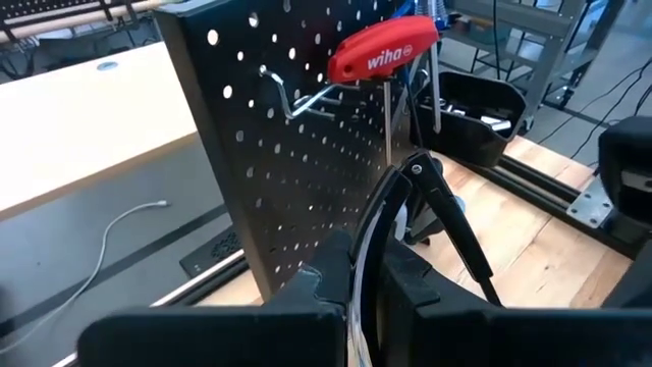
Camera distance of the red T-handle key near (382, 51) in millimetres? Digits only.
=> 203
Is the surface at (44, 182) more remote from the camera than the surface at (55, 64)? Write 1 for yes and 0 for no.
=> 0
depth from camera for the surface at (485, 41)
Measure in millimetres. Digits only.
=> 2058
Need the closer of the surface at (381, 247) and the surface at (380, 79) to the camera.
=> surface at (381, 247)
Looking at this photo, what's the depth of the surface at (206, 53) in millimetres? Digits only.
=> 141
